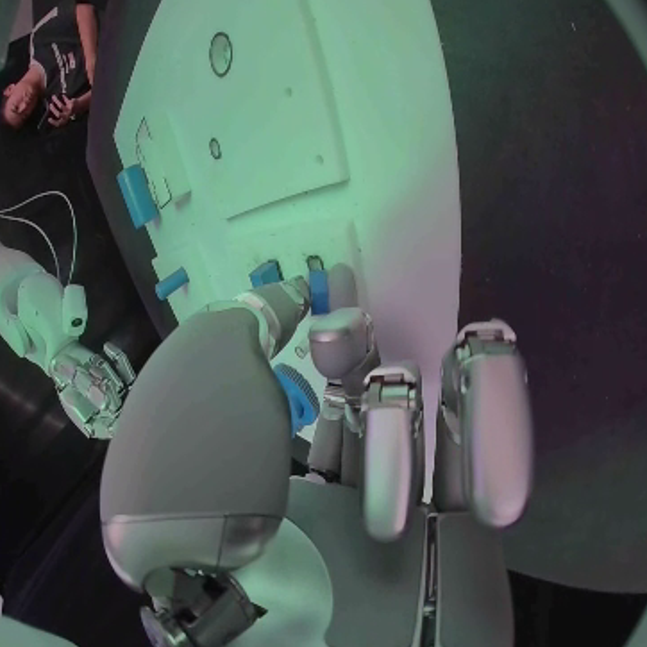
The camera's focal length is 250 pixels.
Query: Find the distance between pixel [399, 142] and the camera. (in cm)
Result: 9.3 cm
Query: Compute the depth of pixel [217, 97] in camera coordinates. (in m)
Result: 0.118 m
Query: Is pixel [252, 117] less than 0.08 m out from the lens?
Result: no
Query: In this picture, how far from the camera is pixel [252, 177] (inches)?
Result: 5.3 in
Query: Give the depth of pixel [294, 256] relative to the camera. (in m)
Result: 0.148 m
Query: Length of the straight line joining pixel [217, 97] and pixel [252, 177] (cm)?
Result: 5.1 cm
